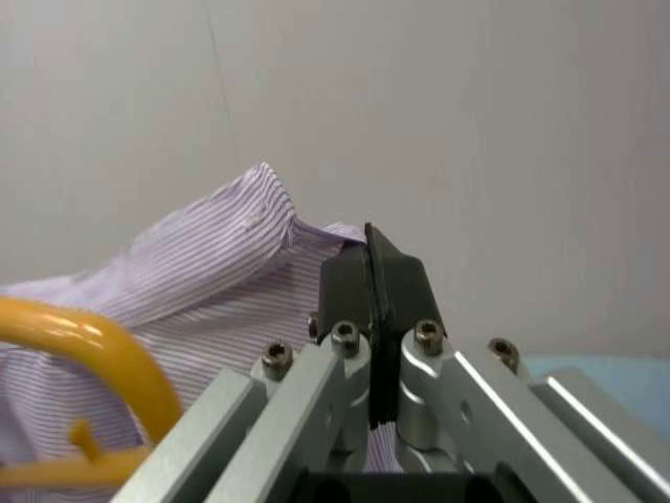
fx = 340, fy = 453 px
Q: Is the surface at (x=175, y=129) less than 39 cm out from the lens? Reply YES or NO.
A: NO
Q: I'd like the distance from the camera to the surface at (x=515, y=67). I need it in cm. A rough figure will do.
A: 45 cm
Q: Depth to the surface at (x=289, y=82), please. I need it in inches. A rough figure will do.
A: 23 in
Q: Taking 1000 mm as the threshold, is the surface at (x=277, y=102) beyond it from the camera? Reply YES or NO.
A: NO
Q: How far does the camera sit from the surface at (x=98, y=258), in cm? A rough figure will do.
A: 81 cm
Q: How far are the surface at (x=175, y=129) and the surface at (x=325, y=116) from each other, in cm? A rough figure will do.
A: 32 cm
